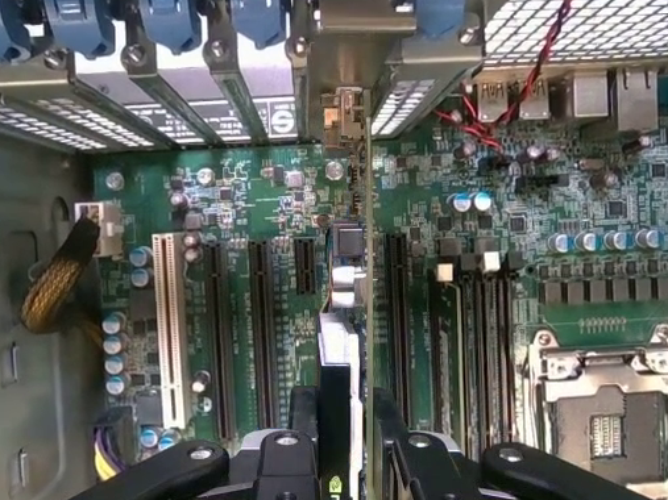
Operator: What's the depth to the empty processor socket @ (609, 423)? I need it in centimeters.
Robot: 24.7
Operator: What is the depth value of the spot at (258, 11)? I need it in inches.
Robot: 4.4
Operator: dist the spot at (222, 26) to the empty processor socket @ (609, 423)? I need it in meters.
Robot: 0.238
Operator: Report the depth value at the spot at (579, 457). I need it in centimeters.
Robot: 24.6
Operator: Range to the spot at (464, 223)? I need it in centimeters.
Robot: 24.0
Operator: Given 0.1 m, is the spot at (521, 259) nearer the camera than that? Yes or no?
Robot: No.
